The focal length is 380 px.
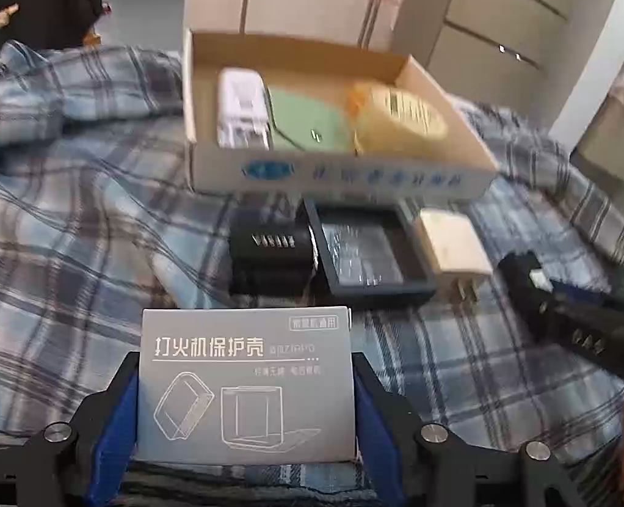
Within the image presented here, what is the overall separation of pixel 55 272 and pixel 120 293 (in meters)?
0.036

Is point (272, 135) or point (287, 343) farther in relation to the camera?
point (272, 135)

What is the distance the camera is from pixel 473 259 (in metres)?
0.226

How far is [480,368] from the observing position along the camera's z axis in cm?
20.1

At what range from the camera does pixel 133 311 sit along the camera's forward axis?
0.535 ft

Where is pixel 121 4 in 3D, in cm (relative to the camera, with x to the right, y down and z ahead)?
(-153.8, -221.0, 242.9)

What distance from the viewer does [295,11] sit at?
54.63 inches

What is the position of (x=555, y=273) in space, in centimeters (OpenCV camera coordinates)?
(21.9, 1.6, 28.2)

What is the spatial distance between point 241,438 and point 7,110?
0.243 m

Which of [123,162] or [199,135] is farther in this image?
[199,135]

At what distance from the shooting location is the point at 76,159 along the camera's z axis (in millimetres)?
194

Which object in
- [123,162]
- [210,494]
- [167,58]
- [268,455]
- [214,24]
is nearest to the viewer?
[268,455]

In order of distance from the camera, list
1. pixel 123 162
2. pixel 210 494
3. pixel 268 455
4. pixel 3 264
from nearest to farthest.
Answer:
pixel 268 455 → pixel 210 494 → pixel 3 264 → pixel 123 162

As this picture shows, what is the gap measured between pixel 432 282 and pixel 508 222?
0.154m

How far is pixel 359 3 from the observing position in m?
1.380

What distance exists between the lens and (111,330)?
152 millimetres

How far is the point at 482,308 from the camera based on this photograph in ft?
0.759

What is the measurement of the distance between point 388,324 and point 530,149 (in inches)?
11.84

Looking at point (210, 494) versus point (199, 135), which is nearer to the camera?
point (210, 494)

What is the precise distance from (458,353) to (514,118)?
1.289 ft

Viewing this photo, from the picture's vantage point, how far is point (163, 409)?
0.089 metres

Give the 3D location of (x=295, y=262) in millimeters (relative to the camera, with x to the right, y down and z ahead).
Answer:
(-8, 4, 178)

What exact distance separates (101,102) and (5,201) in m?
0.115
